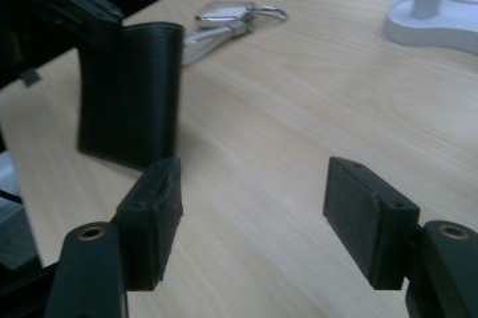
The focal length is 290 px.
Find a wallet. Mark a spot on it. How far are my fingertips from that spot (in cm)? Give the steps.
Where the fingertips would meet: at (250, 175), depth ≈ 11.2 cm
Wallet: at (132, 76), depth ≈ 19.4 cm
Ahead = object depth − fingertip depth = 19.4 − 11.2 = 8.2 cm
Right of the fingertips ≈ -7.3 cm
Down from the fingertips ≈ -6.2 cm
Straight-line distance = √(ahead² + right² + down²) = √(8.2² + (-7.3)² + (-6.2)²) = 12.6 cm
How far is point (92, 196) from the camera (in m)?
0.216
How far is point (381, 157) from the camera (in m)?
0.178
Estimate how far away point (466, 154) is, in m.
0.166
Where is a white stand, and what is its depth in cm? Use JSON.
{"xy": [465, 25], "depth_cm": 21.4}
